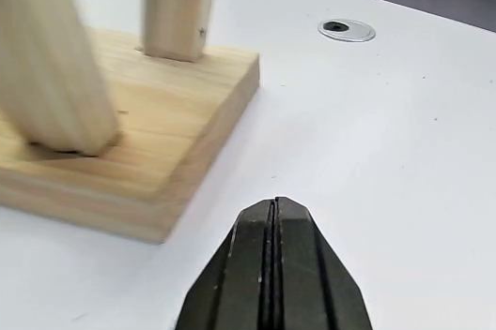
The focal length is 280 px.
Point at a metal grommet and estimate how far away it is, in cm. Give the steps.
Pixel: (336, 29)
Edges: (318, 27), (375, 34)
Apparent span = √((375 − 318)² + (34 − 27)²) = 57 px
Actual span ≈ 6.1 cm
Distance = focal length × actual span / apparent span = 280 × 6.1 / 57 = 30.0 cm
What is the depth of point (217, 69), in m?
0.186
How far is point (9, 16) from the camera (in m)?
0.083
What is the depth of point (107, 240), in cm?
12.9
